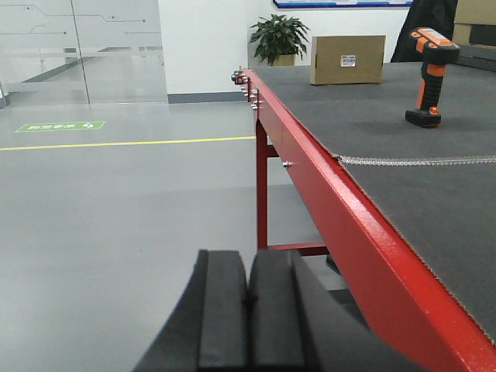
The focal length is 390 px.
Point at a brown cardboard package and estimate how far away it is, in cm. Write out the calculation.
Pixel: (343, 60)
Endpoints: (311, 60), (383, 60)
Size in pixels = 383 - 311 = 72 px
Actual size ≈ 24.8 cm
Depth = focal length · actual size / size in pixels = 390 · 24.8 / 72 = 134.3 cm
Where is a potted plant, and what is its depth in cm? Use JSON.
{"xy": [280, 35], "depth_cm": 400.7}
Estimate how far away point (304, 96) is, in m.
1.169
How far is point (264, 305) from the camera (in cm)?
9.7
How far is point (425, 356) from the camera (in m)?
0.302
